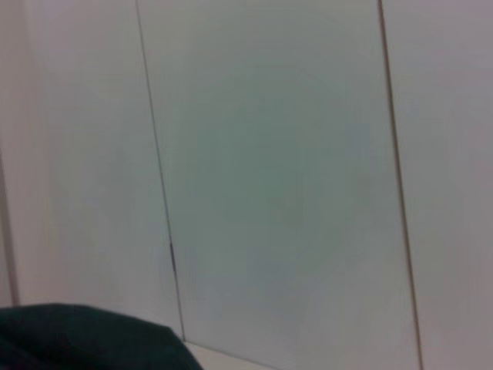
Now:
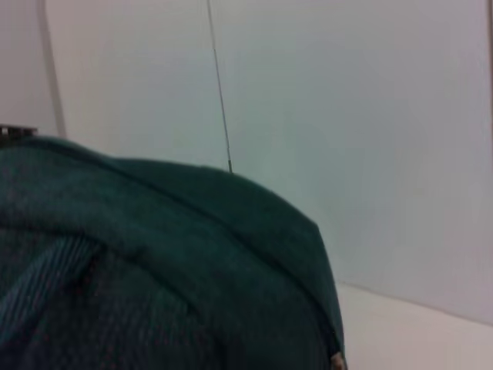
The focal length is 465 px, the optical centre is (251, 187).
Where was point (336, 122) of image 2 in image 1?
[267, 209]
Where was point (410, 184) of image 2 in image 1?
[335, 270]
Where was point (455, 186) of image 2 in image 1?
[374, 273]
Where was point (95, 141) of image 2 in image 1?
[37, 219]
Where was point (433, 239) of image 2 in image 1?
[358, 323]
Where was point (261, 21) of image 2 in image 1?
[197, 115]
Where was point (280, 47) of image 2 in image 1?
[215, 139]
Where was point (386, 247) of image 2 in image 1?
[317, 330]
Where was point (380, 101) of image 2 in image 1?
[304, 192]
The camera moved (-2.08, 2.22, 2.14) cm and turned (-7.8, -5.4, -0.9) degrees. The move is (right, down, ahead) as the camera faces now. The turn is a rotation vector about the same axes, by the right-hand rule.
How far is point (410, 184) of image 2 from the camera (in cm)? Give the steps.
Same point in image 1: (335, 270)
Lens distortion: small
Without the rotation = (335, 270) rotated by (7.8, 5.4, 0.9) degrees = (379, 209)
Shift in x = 379 - 410 = -31 px
Pixels from centre = 379 - 251 = 128 px
Depth = (focal length * move right - pixels from centre * move ahead) / shift = (465 * (-2.08) - 128 * 2.14) / (-31) = (-967.2 - 273.92) / (-31) = -1241.12 / (-31) = 40.0 cm
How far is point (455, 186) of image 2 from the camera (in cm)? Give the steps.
Same point in image 1: (374, 273)
Lens distortion: small
Without the rotation = (374, 273) rotated by (7.8, 5.4, 0.9) degrees = (419, 213)
Shift in x = 419 - 455 = -36 px
Pixels from centre = 419 - 251 = 168 px
Depth = (focal length * move right - pixels from centre * move ahead) / shift = (465 * (-2.08) - 168 * 2.14) / (-36) = (-967.2 - 359.52) / (-36) = -1326.72 / (-36) = 36.9 cm
